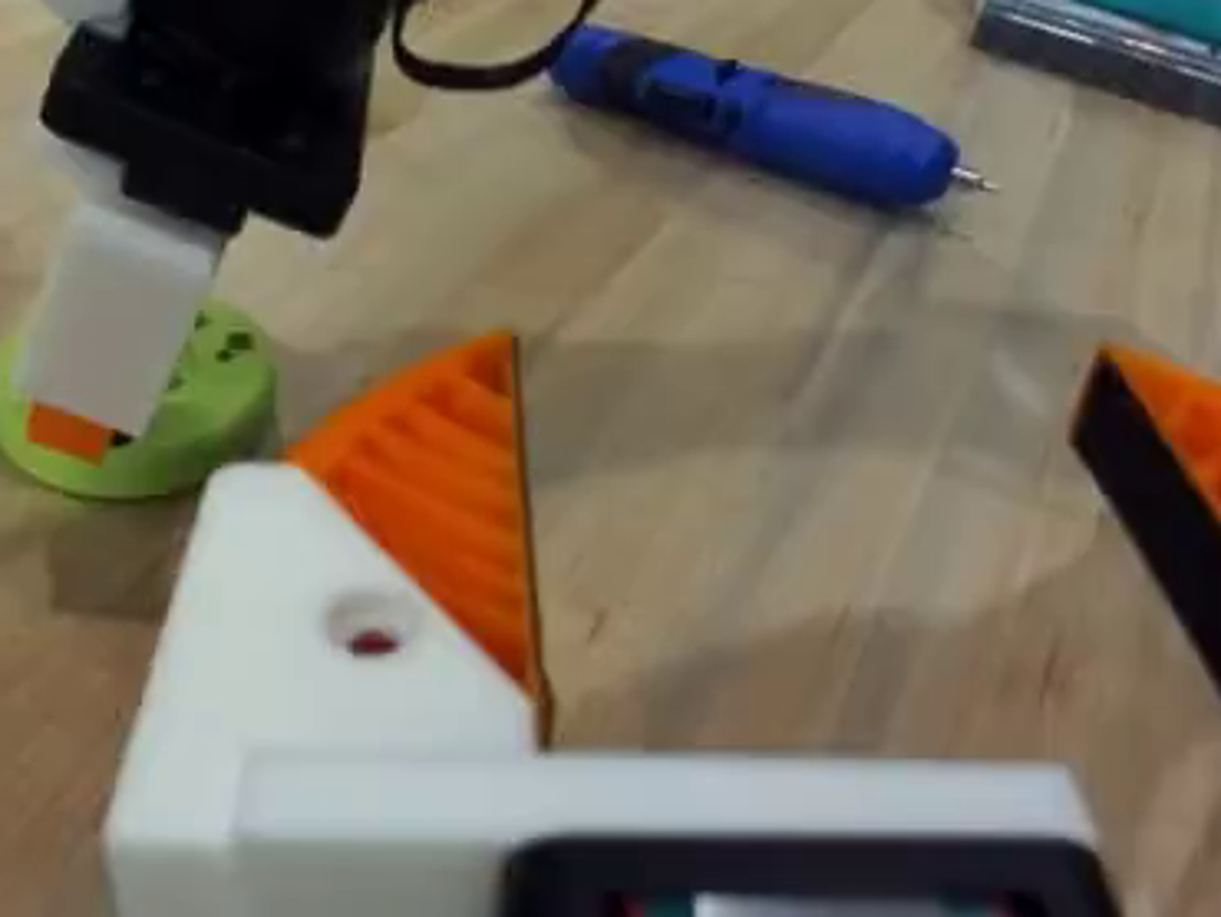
Prompt: What gripper opening do I need for the screwdriver?
Response: Close to 4.2 cm.

Prompt: Compute the depth of the screwdriver in camera coordinates.
Response: It's roughly 56.4 cm from the lens.

Prompt: Okay, and how long is the screwdriver?
Response: I'd guess 22.8 cm.

